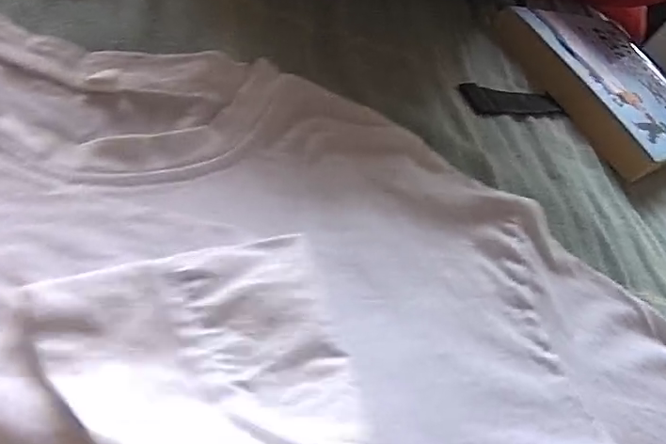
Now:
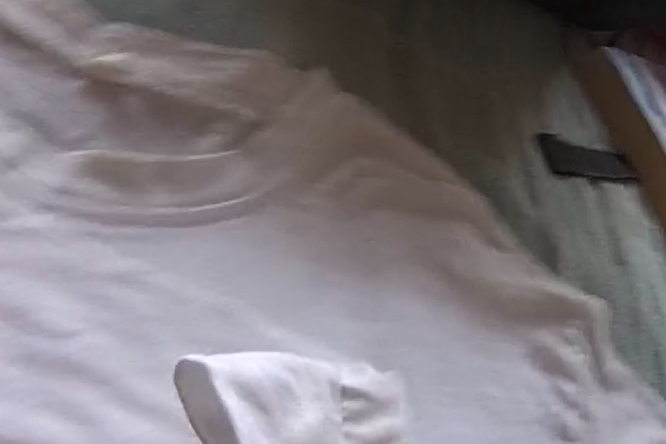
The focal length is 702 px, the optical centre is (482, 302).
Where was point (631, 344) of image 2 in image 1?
[577, 241]
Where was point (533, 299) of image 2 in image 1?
[473, 204]
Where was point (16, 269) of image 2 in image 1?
[63, 220]
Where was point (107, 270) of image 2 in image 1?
[129, 213]
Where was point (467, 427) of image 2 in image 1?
[431, 299]
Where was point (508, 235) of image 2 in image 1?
[443, 161]
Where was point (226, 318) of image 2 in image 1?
[223, 235]
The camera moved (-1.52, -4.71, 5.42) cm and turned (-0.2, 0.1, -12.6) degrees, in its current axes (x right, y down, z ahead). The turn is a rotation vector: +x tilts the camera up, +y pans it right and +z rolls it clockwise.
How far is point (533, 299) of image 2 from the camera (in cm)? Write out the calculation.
Match in image 1: (473, 204)
Lens distortion: small
Without the rotation = (473, 204) rotated by (0.2, -0.1, 12.6) degrees = (494, 202)
Disparity in y = 202 − 299 = -97 px
Pixels from centre = 202 − 302 = -100 px
Depth = (focal length × move down − pixels from centre × move ahead) / disparity = (702 × (-4.71) − (-100) × 5.42) / (-97) = (-3306.42 − (-542)) / (-97) = -2764.42 / (-97) = 28.5 cm
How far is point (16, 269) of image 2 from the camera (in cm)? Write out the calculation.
Match in image 1: (63, 220)
Lens distortion: too large to triangulate
Estimated depth ≈ 13.6 cm
